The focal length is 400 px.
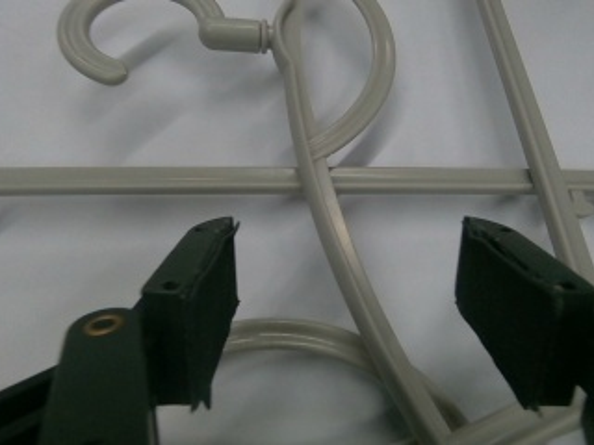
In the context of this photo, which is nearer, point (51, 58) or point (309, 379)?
point (309, 379)

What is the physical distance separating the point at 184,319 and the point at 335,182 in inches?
3.77

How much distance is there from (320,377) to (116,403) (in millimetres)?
94

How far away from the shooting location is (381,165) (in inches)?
6.71

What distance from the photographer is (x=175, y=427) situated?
0.128m

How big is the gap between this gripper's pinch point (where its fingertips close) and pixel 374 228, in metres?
0.049

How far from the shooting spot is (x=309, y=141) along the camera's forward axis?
0.149 meters

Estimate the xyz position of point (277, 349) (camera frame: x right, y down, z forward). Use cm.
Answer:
(-0.7, 4.4, 13.8)

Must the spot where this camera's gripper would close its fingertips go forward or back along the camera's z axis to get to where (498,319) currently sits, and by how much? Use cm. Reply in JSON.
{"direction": "back", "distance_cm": 2.9}

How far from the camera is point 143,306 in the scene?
2.67 inches

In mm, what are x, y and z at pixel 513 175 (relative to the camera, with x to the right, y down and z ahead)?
(86, -19, 157)

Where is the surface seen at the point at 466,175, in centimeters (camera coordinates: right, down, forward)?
(6.6, -1.9, 15.6)

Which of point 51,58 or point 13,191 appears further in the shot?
point 51,58

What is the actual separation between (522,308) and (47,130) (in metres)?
0.190

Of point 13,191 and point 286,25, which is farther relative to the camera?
point 286,25

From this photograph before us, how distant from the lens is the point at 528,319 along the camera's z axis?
0.075 m

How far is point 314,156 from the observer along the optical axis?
0.483 ft

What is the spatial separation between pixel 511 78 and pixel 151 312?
0.188 metres

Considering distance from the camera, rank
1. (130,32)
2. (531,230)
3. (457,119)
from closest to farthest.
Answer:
(531,230)
(457,119)
(130,32)

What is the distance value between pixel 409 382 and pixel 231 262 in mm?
63

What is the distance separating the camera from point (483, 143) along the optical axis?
0.176 meters

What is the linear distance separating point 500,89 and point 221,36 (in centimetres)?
13.1

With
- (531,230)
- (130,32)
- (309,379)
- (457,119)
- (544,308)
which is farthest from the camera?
(130,32)

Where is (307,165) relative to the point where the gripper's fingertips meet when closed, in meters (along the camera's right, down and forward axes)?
(-0.008, -0.028, 0.032)

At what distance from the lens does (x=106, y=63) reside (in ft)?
0.498

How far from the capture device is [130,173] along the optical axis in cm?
15.4

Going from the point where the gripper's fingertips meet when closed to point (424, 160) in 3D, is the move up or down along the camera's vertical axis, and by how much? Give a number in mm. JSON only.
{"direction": "up", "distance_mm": 34}
